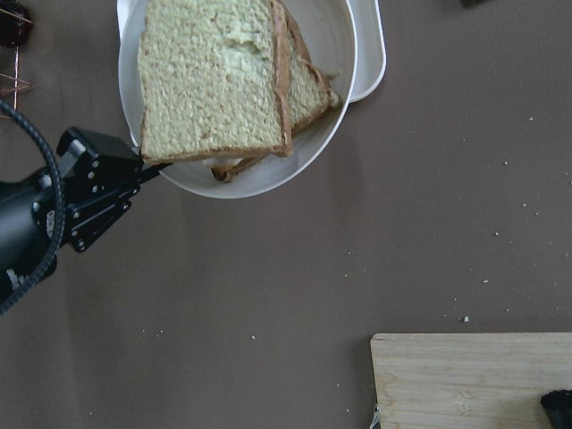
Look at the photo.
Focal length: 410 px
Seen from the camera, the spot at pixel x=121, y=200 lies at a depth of 29.3 centimeters.
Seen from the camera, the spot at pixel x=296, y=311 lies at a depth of 41.6 centimeters.
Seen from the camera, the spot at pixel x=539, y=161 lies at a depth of 32.5 centimeters.
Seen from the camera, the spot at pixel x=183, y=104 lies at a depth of 27.1 centimeters.
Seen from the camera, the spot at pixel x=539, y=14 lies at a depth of 32.5 centimeters.
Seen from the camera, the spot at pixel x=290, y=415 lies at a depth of 41.8 centimeters.
